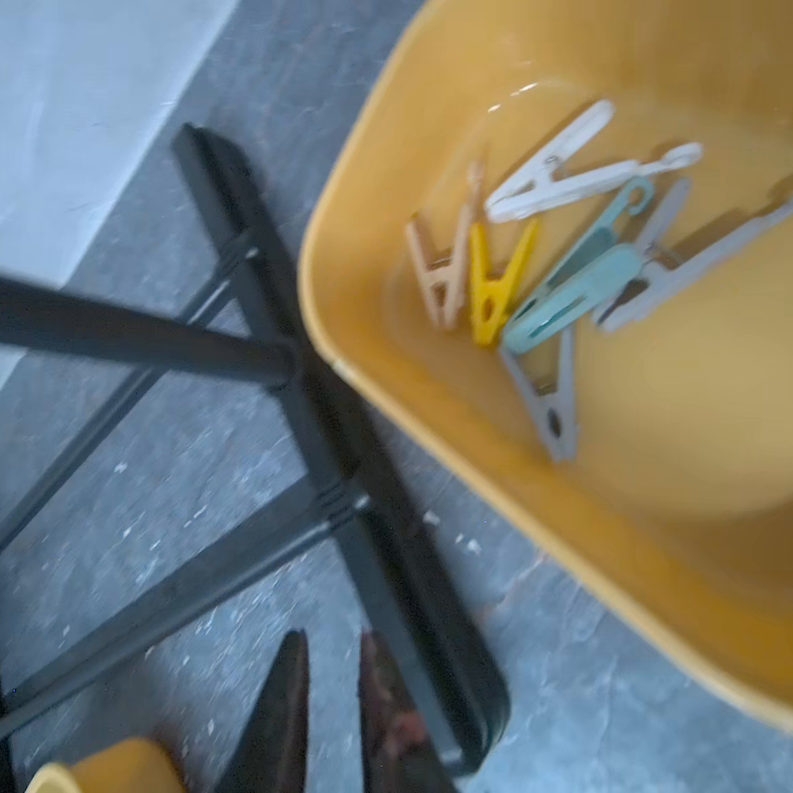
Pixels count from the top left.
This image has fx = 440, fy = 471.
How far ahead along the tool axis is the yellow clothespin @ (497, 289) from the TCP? The yellow clothespin @ (497, 289) is 14.4 centimeters ahead.
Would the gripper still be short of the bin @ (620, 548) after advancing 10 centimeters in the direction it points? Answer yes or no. No.
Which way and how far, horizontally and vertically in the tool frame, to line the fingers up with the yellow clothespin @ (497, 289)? It's 7.2 centimeters right and 3.8 centimeters up in the gripper's frame.
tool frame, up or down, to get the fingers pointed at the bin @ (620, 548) To aim directly at the bin @ (620, 548), the end effector must shift, in its own frame, down.
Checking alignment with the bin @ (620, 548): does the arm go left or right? Right, judging by the image.
